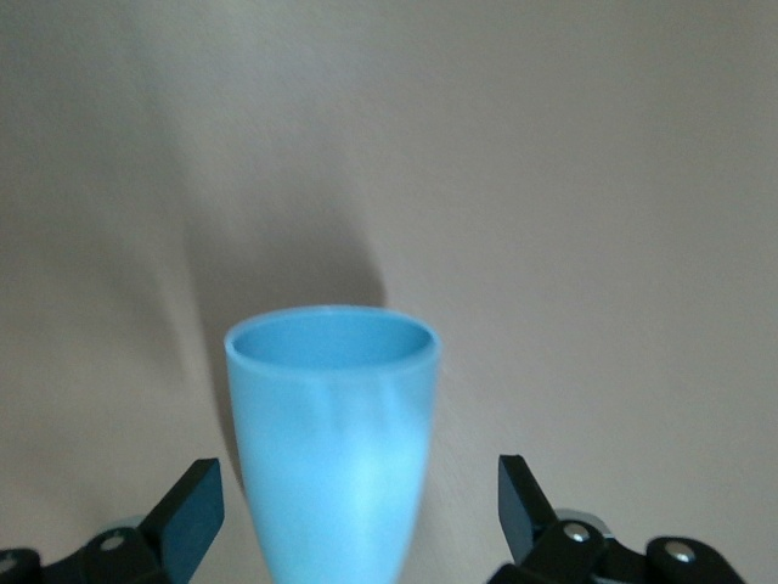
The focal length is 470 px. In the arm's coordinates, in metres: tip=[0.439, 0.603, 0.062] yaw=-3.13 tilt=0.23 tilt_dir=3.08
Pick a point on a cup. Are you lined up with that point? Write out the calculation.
Cup: pixel (331, 426)
Where the gripper would land: (361, 465)
Offset right in the image: about -0.011 m
Offset up in the image: about 0.018 m
Image right, in the arm's axes = (cos(yaw), sin(yaw)) = (cos(-3.13), sin(-3.13)) = (-1.000, -0.012)
Image up, in the arm's axes = (-sin(yaw), cos(yaw)) = (0.012, -1.000)
Move = offset right * image right + offset up * image up = -0.011 * (-1.000, -0.012) + 0.018 * (0.012, -1.000) = (0.011, -0.018) m
New position = tip + move = (0.439, 0.603) + (0.011, -0.018) = (0.450, 0.585) m
Distance to move = sqrt(0.011^2 + (-0.018)^2) = 0.021 m
Lined up (within 0.02 m)? 0.021 >= 0.02, so no
